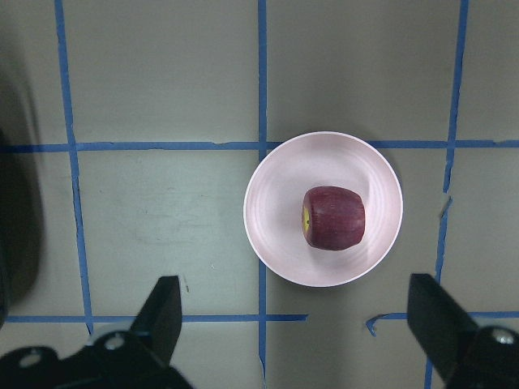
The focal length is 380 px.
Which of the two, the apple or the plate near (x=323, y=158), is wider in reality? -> plate
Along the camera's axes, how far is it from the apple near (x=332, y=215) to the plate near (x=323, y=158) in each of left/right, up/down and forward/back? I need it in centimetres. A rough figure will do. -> left by 0, up by 7 and forward by 6
